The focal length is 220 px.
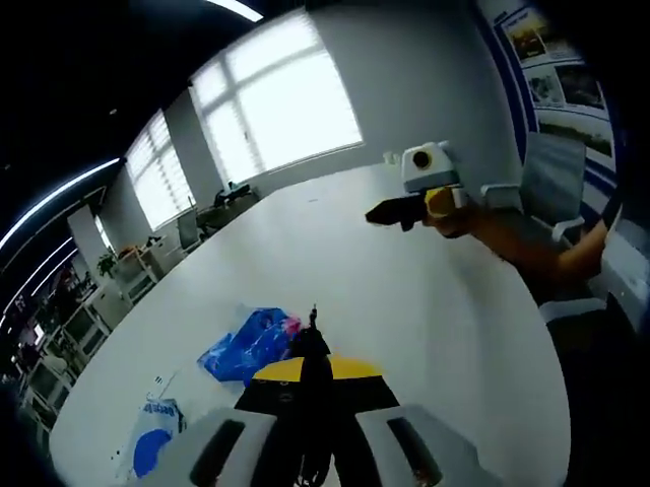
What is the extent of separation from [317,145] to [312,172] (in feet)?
0.961

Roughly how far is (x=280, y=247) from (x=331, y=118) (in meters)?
1.709

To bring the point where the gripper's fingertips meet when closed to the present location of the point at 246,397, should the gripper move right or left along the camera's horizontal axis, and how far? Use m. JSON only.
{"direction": "left", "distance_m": 0.027}

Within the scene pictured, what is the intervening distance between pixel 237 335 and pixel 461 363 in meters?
0.264

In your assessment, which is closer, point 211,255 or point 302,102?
point 211,255

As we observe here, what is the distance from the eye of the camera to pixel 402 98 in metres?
1.415

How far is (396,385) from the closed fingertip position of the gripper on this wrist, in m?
0.132

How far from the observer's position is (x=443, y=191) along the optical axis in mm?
158

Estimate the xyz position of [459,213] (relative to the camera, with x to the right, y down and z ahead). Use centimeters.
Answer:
(19.4, -6.2, 25.2)

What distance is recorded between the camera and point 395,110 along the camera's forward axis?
4.912 ft

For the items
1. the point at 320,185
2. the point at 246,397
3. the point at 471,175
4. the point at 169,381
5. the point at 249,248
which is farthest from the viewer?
the point at 471,175

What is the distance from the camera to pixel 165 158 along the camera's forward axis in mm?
2465

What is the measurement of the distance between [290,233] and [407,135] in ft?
5.345

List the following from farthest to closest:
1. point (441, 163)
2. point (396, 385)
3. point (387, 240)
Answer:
point (387, 240) > point (441, 163) > point (396, 385)

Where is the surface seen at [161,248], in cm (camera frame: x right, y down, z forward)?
(-228.5, -13.7, 246.8)

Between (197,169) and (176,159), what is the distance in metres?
0.560

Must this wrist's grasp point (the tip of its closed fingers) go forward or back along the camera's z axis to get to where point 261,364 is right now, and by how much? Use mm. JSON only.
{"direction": "forward", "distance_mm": 86}

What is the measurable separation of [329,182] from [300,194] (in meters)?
0.209

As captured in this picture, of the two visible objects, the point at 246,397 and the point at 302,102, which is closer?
the point at 246,397

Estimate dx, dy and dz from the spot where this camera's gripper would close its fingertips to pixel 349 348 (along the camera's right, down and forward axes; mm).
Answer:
(39, 64, 128)

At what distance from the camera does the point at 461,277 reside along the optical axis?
0.281m

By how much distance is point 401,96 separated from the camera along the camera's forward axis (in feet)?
4.614

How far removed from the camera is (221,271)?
0.606 meters

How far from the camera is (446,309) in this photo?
0.803 ft

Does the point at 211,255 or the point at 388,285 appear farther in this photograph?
the point at 211,255

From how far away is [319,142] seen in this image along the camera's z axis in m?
1.887

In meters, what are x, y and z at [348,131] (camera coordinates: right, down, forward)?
(0.258, -1.179, 1.748)
